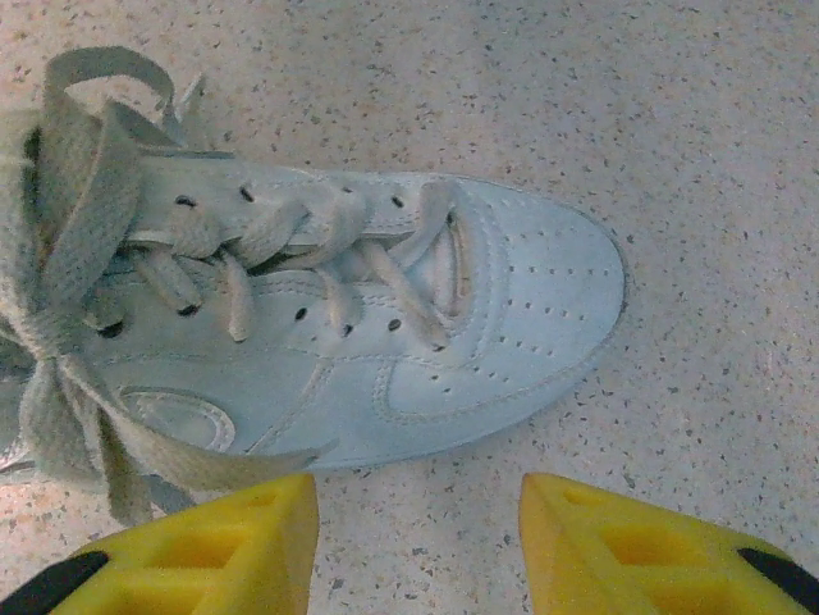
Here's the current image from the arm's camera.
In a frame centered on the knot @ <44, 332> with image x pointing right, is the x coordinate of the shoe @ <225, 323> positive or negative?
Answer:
Positive
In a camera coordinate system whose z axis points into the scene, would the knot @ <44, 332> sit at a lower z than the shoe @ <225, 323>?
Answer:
Yes
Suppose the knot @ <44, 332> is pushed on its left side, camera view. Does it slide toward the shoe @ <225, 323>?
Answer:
Yes
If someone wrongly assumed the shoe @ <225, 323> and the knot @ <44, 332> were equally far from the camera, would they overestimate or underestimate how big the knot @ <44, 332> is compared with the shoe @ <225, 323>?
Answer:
Overestimate
